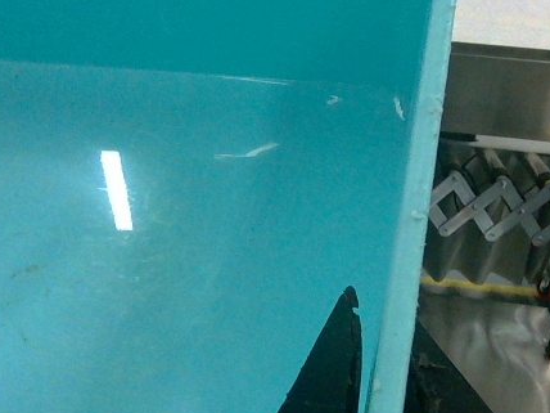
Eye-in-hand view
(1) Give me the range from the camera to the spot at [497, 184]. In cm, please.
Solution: about 123.4 centimeters
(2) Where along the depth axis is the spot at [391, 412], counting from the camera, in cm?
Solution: about 7.3 centimeters
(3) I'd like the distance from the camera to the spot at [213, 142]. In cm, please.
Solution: about 19.1 centimeters
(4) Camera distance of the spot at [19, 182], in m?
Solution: about 0.199 meters
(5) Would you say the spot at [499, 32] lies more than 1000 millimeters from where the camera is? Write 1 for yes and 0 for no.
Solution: 0
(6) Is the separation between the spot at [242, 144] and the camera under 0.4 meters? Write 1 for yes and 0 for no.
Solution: 1
